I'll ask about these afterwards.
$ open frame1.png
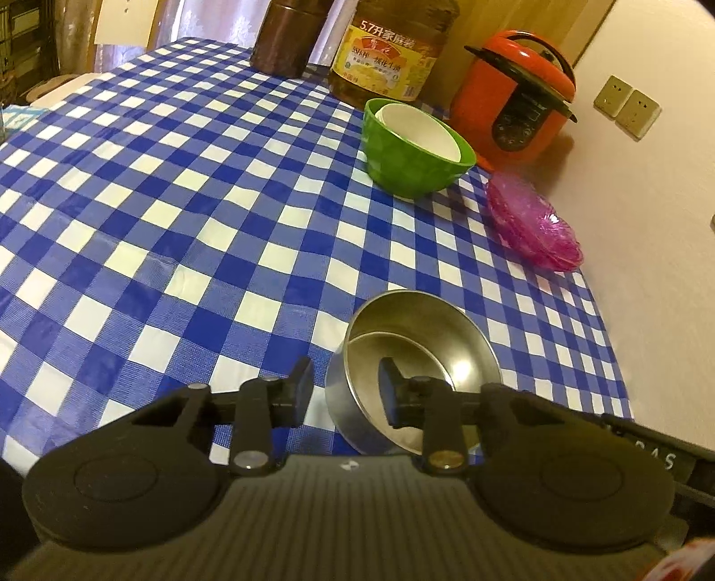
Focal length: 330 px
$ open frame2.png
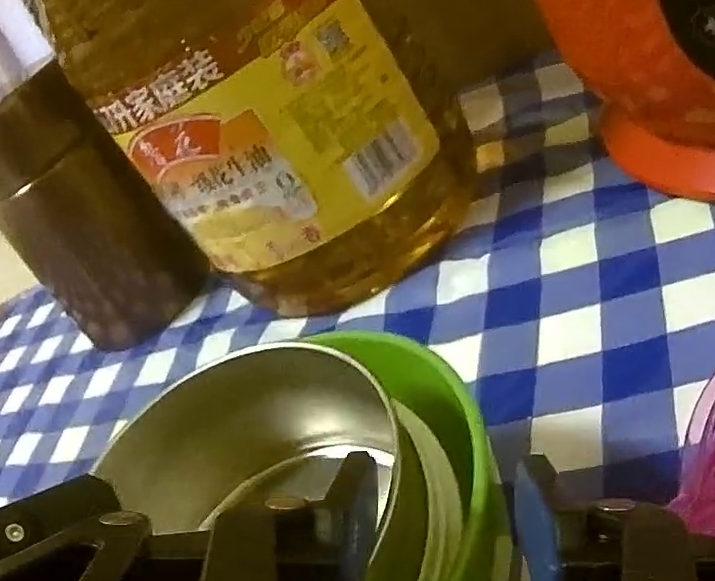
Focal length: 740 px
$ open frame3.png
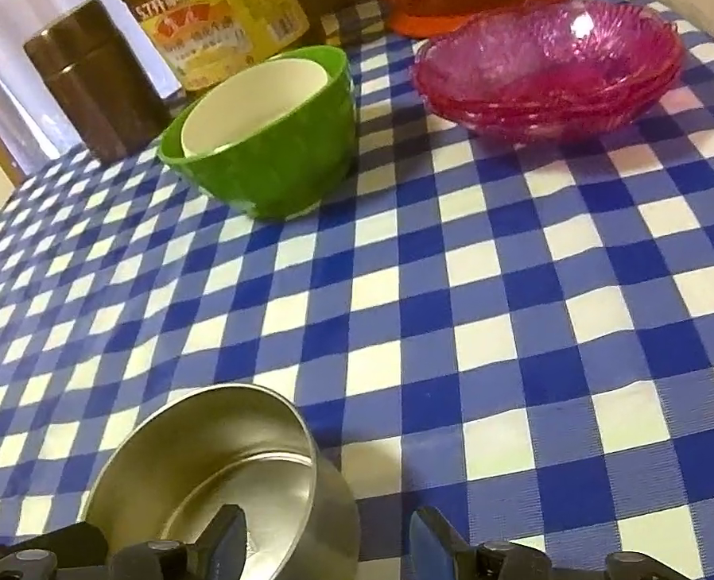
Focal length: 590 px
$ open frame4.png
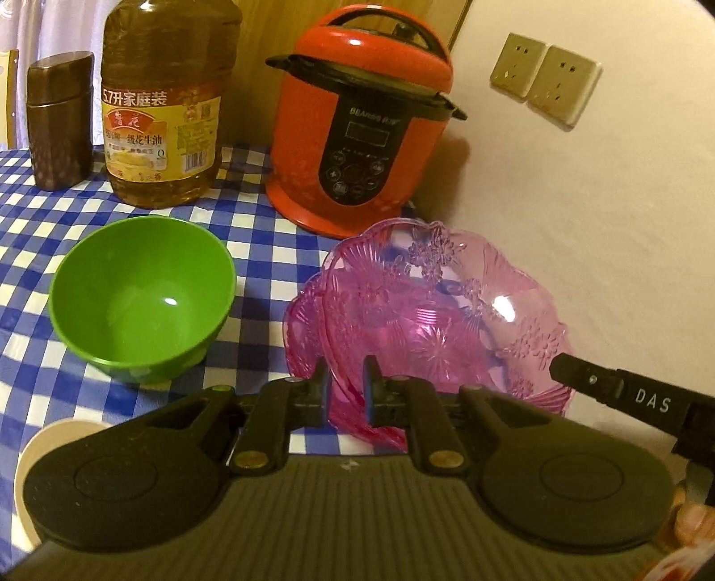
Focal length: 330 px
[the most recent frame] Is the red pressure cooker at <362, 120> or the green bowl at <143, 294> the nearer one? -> green bowl
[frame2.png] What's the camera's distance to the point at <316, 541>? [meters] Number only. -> 0.098
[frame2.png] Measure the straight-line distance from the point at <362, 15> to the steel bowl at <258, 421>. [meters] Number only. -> 0.210
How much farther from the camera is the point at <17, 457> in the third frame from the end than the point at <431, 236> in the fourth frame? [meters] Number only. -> 0.231
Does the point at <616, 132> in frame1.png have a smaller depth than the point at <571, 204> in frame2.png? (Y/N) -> N
